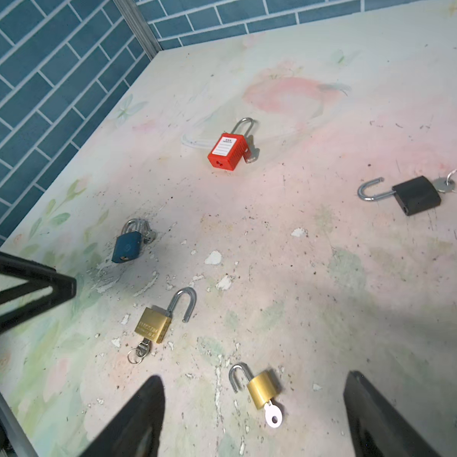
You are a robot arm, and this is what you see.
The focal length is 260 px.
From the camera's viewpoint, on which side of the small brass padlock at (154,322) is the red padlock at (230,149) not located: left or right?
Left.

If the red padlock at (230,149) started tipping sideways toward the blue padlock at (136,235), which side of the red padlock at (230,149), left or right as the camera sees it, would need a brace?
Left.

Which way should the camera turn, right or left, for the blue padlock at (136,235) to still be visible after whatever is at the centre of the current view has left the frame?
Left.

